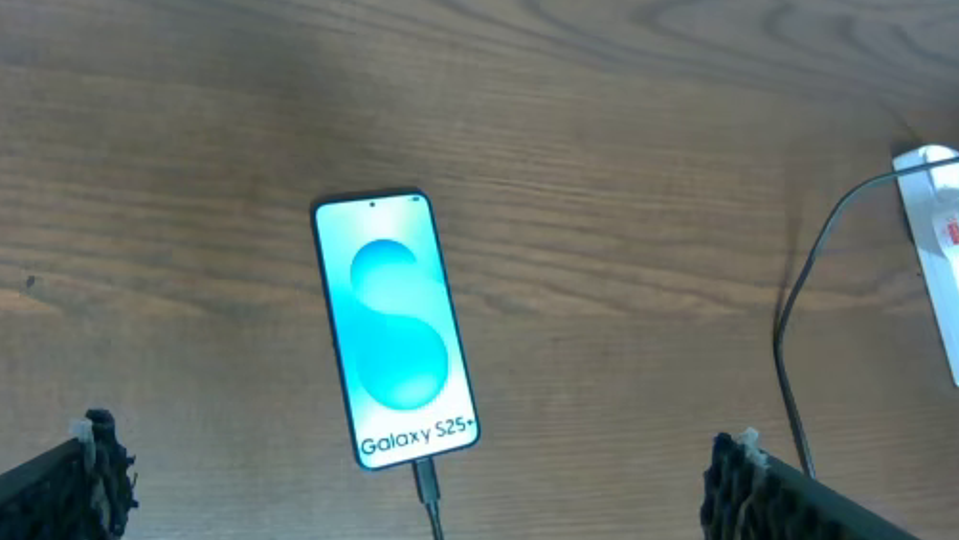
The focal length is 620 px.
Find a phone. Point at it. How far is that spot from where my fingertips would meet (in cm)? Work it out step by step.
Where the fingertips would meet: pixel (416, 477), depth ≈ 9.5 cm
Phone: pixel (410, 406), depth ≈ 35.7 cm
Forward = object depth - fingertip depth = 35.7 - 9.5 = 26.2 cm
Right of the fingertips ≈ -0.6 cm
Down from the fingertips ≈ 5.2 cm
Distance = √(forward² + right² + down²) = √(26.2² + (-0.6)² + 5.2²) = 26.7 cm
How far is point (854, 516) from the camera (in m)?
0.071
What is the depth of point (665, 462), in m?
0.405
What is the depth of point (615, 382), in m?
0.410
